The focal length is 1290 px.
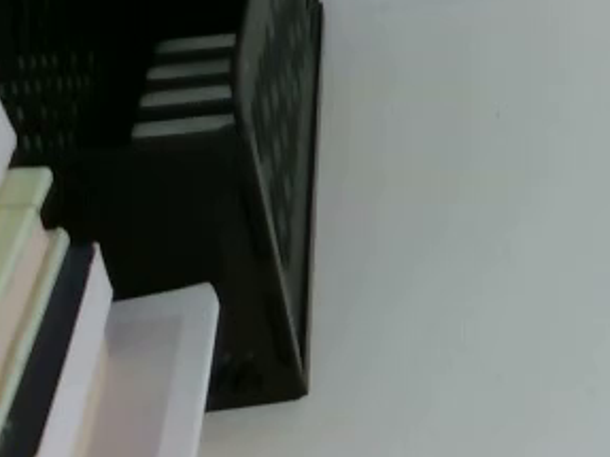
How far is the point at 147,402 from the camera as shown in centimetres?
32.1

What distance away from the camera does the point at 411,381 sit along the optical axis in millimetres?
385

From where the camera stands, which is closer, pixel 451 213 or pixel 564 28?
pixel 451 213

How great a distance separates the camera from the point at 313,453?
365 millimetres

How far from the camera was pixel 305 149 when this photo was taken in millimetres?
484

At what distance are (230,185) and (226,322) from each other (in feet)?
0.15

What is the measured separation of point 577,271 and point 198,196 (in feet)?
0.47

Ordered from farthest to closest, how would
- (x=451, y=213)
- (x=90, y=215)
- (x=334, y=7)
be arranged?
(x=334, y=7), (x=451, y=213), (x=90, y=215)

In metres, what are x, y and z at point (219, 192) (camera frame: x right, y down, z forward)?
(-0.022, -0.009, 0.337)

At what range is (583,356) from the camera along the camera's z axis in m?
0.38

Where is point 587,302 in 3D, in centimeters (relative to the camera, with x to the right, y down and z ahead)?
(8.9, 2.3, 40.3)

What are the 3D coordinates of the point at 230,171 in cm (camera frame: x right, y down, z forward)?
(-1.9, -1.5, 33.5)

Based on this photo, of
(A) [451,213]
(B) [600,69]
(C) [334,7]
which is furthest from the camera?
(C) [334,7]

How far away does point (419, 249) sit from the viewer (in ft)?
1.44

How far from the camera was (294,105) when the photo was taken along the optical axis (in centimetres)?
46.2

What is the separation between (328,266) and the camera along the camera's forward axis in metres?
0.44

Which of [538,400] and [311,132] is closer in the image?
[538,400]

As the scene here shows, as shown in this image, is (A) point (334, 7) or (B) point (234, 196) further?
(A) point (334, 7)

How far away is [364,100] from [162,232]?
7.94 inches

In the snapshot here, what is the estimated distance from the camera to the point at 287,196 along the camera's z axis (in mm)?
412

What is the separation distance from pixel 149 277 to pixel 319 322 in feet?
0.27

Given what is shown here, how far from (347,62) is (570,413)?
0.23 m

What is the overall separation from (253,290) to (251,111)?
5.0 centimetres
